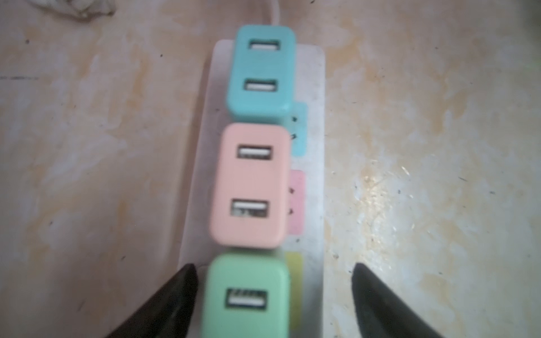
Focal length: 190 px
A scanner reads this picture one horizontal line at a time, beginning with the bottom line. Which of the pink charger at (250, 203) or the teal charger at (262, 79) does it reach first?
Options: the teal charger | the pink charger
the pink charger
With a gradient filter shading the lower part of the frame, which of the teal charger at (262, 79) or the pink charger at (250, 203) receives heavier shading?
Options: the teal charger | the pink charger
the pink charger
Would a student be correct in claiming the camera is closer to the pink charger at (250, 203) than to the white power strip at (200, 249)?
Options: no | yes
yes
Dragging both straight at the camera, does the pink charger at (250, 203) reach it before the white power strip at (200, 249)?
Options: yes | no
yes
